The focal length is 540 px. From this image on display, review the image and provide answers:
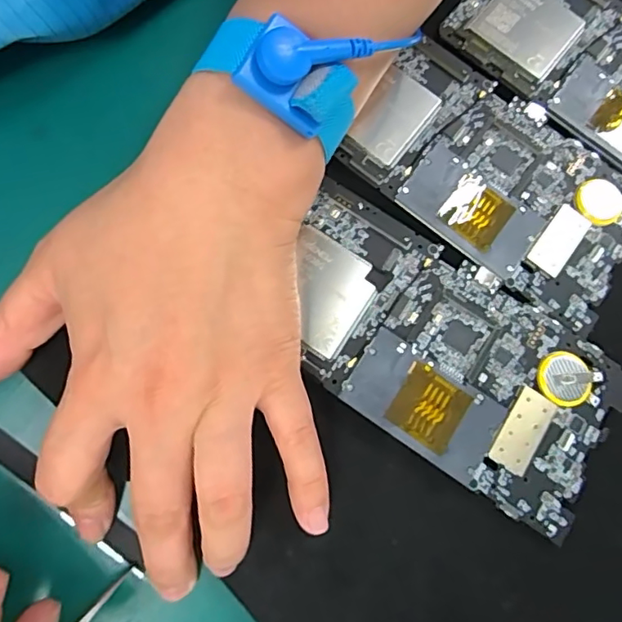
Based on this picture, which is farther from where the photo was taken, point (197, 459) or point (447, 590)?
point (447, 590)

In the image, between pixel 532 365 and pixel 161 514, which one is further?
pixel 532 365

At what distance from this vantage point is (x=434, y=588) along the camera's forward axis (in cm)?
21.7

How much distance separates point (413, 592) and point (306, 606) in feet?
0.131

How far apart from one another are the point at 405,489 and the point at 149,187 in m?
0.147

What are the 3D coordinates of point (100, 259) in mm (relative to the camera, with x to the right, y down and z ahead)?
(-69, -19, 179)

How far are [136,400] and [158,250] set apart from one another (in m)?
0.049

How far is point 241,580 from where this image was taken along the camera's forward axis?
0.730 ft

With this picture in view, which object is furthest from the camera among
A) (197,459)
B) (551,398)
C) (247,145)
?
(551,398)

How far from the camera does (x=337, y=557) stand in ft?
0.729

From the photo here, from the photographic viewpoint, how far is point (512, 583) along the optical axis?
0.700ft

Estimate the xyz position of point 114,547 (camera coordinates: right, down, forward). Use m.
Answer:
(-0.076, 0.088, 0.231)

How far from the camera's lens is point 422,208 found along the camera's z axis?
220 mm

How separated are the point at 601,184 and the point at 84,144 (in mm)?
227

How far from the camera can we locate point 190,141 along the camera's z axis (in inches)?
6.60

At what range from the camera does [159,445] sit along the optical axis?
0.186 metres

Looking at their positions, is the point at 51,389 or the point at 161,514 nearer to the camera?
the point at 161,514

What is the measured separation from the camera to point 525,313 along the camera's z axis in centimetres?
21.7

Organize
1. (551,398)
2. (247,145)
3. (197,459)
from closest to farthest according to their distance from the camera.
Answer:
(247,145), (197,459), (551,398)

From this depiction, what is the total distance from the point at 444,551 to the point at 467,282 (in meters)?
0.101

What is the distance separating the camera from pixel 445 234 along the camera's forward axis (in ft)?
0.723

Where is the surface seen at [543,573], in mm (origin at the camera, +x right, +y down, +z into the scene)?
(85, 92, 213)

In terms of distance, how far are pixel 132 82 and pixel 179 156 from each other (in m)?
0.091
